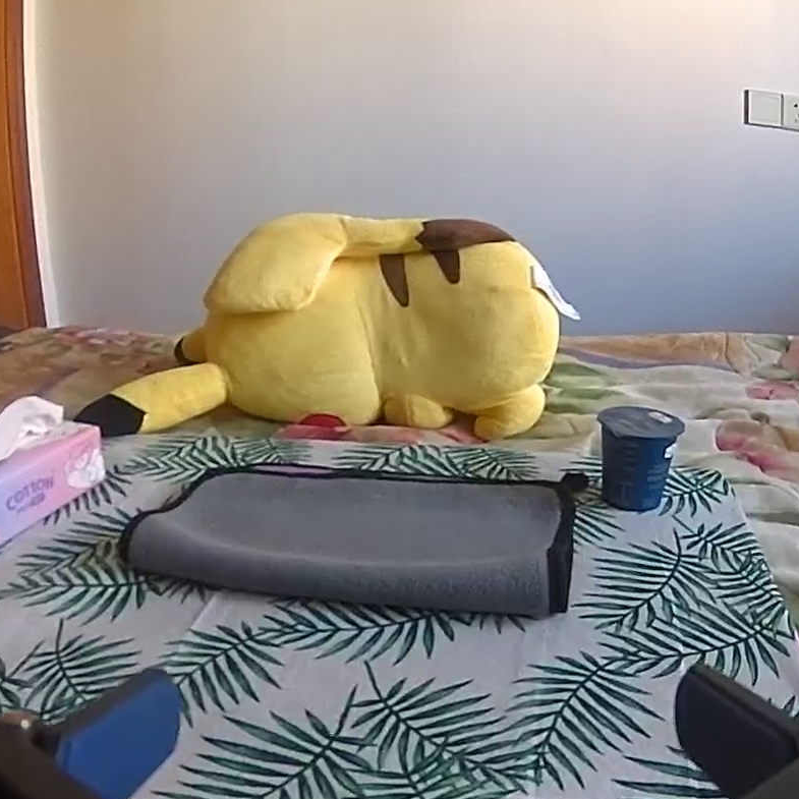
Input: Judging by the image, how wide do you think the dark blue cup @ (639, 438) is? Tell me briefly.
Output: I'd estimate 5.3 cm.
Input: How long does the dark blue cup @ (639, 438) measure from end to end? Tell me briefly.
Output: around 8.1 cm
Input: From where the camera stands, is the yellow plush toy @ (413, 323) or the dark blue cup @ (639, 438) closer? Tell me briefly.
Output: Should be the dark blue cup.
